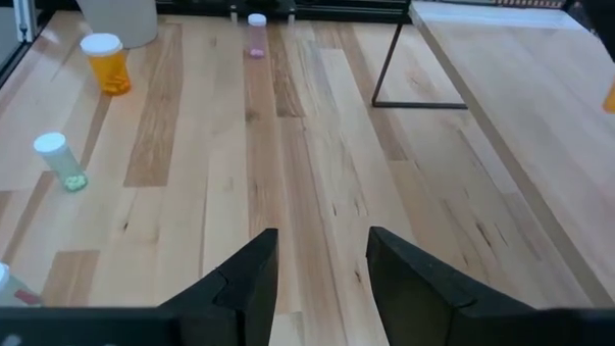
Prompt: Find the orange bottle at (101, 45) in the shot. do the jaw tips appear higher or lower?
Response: lower

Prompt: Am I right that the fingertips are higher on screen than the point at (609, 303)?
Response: yes

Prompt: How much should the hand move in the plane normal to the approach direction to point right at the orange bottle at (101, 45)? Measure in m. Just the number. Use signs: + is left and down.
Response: +0.248, -0.076

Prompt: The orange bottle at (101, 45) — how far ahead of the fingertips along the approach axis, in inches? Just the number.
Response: 13.5

